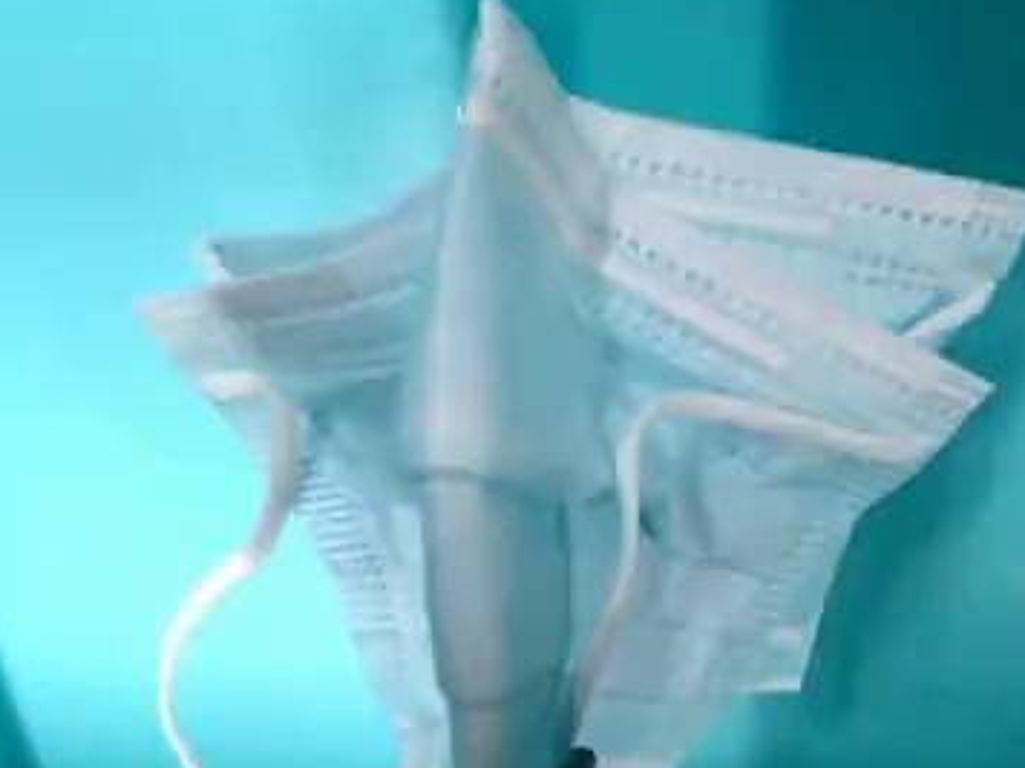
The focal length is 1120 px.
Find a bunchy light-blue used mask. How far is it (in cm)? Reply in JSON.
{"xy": [583, 407], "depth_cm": 13.4}
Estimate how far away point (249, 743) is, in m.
0.278
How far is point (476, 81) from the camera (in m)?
0.128
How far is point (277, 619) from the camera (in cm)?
25.9
